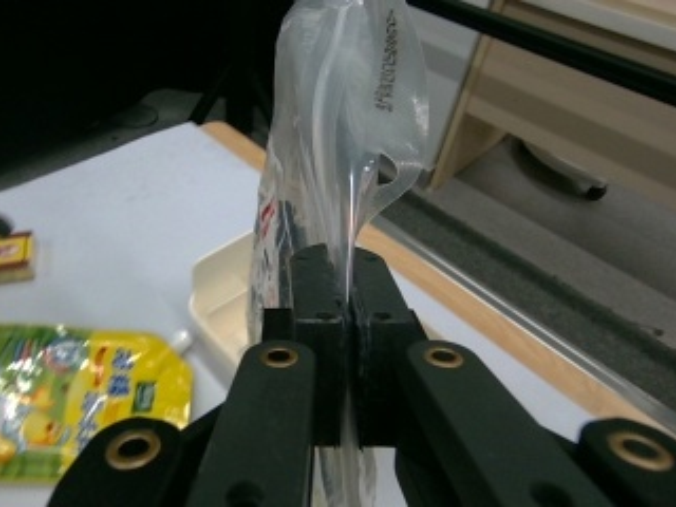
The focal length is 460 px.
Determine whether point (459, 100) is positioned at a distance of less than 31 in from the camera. no
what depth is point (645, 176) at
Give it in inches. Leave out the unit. 51.1
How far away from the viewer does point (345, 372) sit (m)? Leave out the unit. 0.083
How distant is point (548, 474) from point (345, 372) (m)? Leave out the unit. 0.039
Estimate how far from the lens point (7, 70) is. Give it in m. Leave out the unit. 1.244
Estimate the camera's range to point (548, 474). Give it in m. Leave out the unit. 0.051
